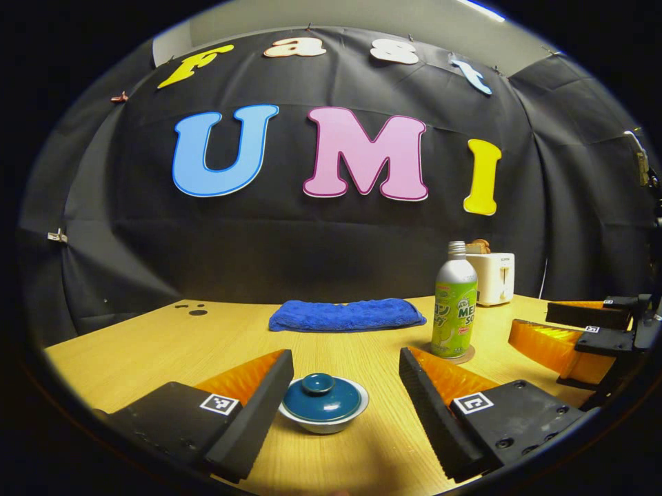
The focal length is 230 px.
Seen from the camera, which is farther off, the folded blue towel at (346, 315) or the table at (181, 344)? Reply in plain English. -> Of the folded blue towel at (346, 315) and the table at (181, 344), the more remote from the camera is the folded blue towel.
Seen from the camera, which is farther off, the dark blue knobbed lid at (321, 398) or the bottle at (454, 303)? Reply in plain English. -> Of the dark blue knobbed lid at (321, 398) and the bottle at (454, 303), the more remote from the camera is the bottle.
Seen from the camera, which is farther off, the surface at (209, 333) or the surface at (498, 359)? Reply in plain English. -> Of the surface at (209, 333) and the surface at (498, 359), the more remote from the camera is the surface at (209, 333).
Seen from the camera, which is farther off, the surface at (345, 322) or the surface at (441, 342)? Reply in plain English. -> Of the surface at (345, 322) and the surface at (441, 342), the more remote from the camera is the surface at (345, 322).
